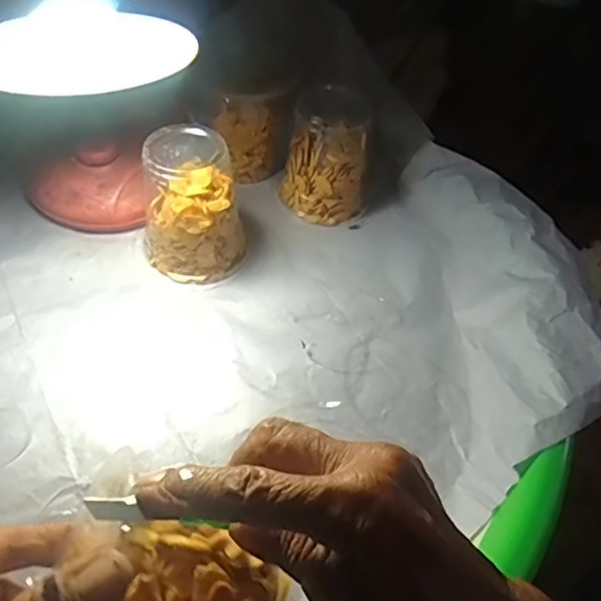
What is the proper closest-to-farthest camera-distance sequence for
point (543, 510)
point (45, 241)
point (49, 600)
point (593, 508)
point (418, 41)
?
point (49, 600) < point (543, 510) < point (593, 508) < point (45, 241) < point (418, 41)

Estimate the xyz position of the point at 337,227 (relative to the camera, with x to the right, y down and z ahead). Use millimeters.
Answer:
(31, -60, 476)

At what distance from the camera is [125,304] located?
0.411m

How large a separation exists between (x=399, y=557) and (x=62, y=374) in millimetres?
251

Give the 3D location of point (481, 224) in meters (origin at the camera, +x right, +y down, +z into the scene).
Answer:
(0.137, -0.058, 0.436)

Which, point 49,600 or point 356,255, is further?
point 356,255

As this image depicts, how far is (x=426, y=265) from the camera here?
446 millimetres

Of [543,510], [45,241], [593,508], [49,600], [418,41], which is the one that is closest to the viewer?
[49,600]

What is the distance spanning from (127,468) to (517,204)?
325mm

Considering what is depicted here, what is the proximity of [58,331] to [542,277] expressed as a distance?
1.063ft

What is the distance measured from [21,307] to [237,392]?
0.165 m

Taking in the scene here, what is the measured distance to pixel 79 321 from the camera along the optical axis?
1.292 ft

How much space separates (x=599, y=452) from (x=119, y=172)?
1.282 feet

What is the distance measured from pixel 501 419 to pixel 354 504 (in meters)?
0.181

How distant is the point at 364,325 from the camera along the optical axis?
405mm

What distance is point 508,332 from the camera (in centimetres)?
37.8

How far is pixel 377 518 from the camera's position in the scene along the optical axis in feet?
0.618

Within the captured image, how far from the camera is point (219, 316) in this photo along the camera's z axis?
1.321 feet

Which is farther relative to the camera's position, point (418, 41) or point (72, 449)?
point (418, 41)

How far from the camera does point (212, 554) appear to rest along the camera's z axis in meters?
0.242

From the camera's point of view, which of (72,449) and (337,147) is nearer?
(72,449)

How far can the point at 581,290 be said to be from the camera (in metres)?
0.374

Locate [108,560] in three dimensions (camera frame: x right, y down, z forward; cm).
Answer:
(-6.4, 8.7, 19.2)
